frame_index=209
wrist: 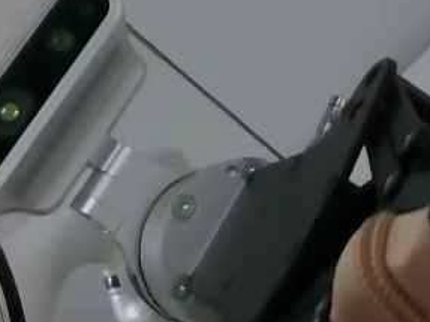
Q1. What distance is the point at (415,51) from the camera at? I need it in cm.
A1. 80.6 cm

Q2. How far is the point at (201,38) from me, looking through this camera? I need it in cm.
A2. 76.3 cm

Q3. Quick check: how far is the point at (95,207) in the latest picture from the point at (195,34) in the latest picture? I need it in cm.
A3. 41.2 cm

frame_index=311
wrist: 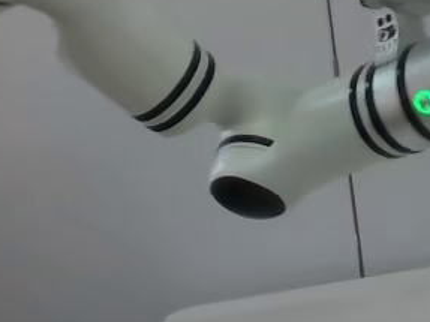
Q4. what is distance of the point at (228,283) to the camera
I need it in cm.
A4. 87.9 cm

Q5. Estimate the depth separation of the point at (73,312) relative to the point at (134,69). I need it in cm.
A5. 36.2 cm

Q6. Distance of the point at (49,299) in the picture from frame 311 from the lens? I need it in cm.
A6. 88.1 cm

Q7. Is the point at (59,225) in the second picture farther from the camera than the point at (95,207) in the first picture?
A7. Yes

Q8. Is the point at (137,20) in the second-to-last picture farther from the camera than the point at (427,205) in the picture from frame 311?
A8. No

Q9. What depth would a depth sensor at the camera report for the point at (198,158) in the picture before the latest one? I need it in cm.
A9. 80.5 cm

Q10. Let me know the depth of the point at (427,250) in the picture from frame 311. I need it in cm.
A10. 87.4 cm

